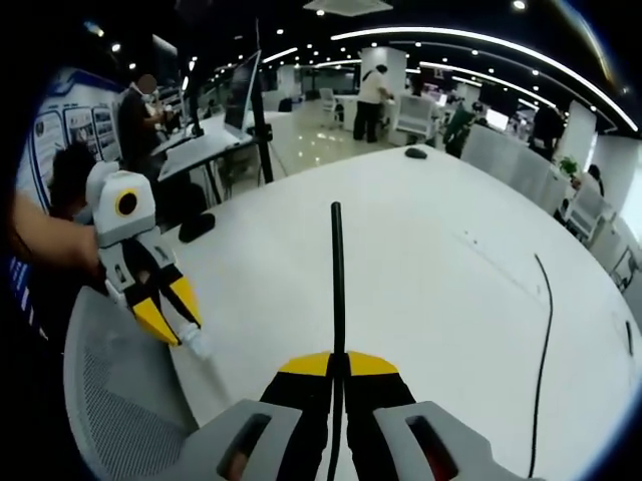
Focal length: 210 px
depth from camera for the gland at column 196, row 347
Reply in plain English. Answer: Looking through the camera, the gland at column 196, row 347 is about 5.3 inches away.
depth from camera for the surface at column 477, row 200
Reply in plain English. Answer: Looking through the camera, the surface at column 477, row 200 is about 21.3 inches away.
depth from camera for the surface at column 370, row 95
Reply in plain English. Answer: Looking through the camera, the surface at column 370, row 95 is about 107.6 inches away.
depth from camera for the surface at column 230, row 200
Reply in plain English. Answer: Looking through the camera, the surface at column 230, row 200 is about 20.5 inches away.
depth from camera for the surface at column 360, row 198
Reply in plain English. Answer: Looking through the camera, the surface at column 360, row 198 is about 20.2 inches away.
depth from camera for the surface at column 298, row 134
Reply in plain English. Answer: Looking through the camera, the surface at column 298, row 134 is about 147.3 inches away.
